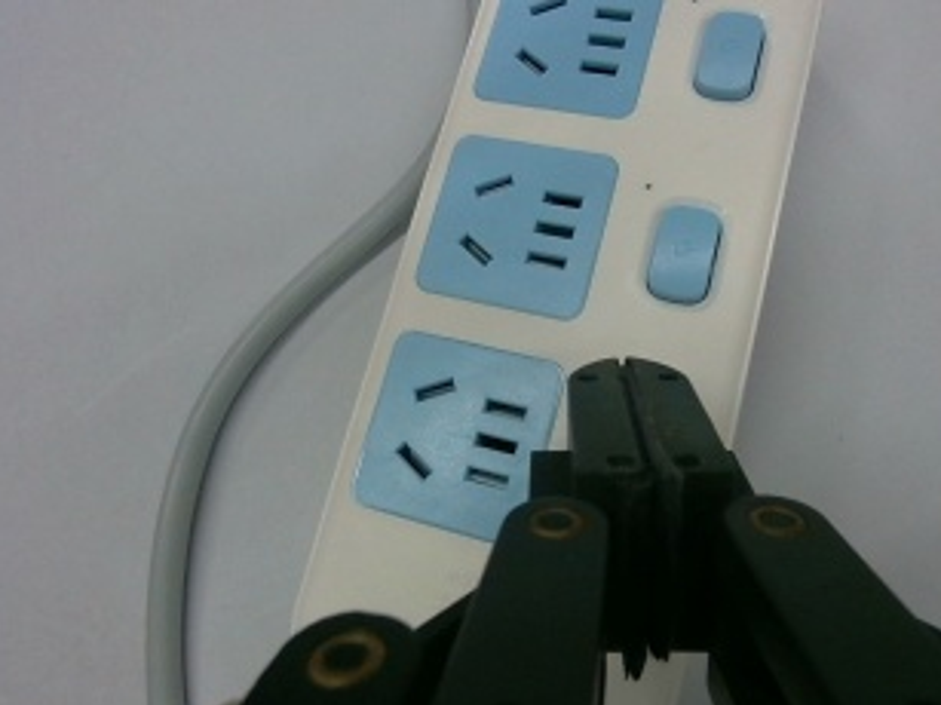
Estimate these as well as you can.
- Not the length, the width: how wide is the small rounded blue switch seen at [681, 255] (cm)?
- Probably around 1.1 centimetres.
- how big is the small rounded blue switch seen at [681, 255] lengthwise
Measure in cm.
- Best guess, 1.9 centimetres.
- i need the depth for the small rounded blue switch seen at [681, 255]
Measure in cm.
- It's about 12.2 centimetres away.
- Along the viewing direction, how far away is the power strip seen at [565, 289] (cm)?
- 12.5 centimetres.
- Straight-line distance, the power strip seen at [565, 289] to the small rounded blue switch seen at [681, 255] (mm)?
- Approximately 22 millimetres.
